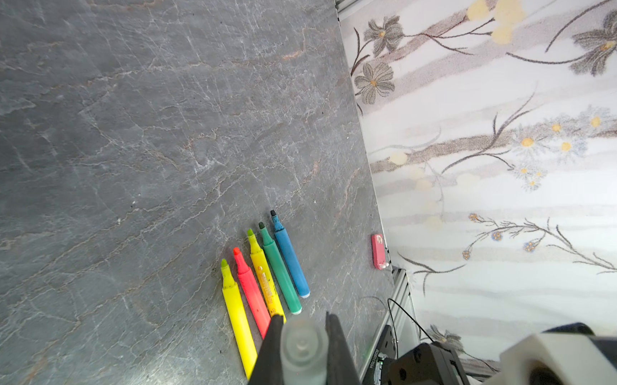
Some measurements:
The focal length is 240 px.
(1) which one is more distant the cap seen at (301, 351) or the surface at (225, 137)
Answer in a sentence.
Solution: Comparing how far the cap seen at (301, 351) and the surface at (225, 137) are from the camera, the farther is the surface at (225, 137).
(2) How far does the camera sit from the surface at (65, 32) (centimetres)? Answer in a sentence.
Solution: The camera sees the surface at (65, 32) at a depth of 16.3 cm.
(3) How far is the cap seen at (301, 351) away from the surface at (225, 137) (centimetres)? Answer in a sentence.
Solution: The Euclidean distance from the cap seen at (301, 351) to the surface at (225, 137) measures 23.4 cm.
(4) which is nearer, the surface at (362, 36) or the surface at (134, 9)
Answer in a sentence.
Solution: Of the surface at (134, 9) and the surface at (362, 36), the one nearer the lens is the surface at (134, 9).
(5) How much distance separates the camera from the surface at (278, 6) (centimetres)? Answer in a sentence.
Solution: Along the camera's viewing axis, the surface at (278, 6) is 37.7 cm out.
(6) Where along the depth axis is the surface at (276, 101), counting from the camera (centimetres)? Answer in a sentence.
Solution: The surface at (276, 101) appears at a camera distance of 34.3 cm.
